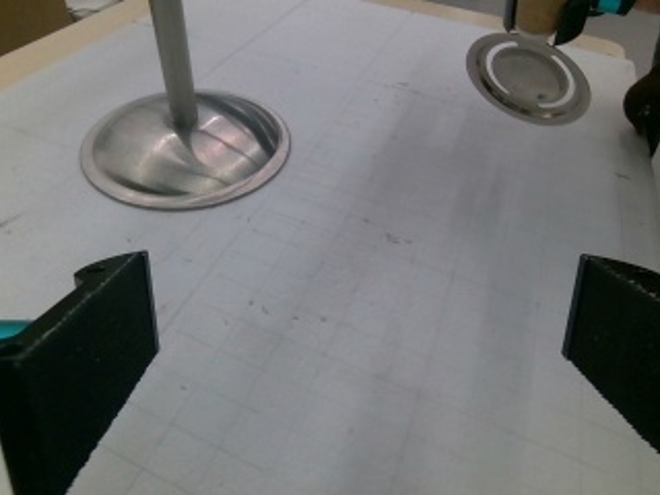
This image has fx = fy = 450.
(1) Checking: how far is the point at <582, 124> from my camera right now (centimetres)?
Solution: Approximately 39.1 centimetres.
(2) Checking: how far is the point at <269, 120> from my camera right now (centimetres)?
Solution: Approximately 34.9 centimetres.
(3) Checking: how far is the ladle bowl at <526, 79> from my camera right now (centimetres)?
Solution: Approximately 26.1 centimetres.
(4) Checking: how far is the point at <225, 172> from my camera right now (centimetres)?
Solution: Approximately 30.3 centimetres.
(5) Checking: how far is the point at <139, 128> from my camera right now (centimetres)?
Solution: Approximately 32.5 centimetres.
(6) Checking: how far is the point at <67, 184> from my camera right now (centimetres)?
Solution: Approximately 28.7 centimetres.
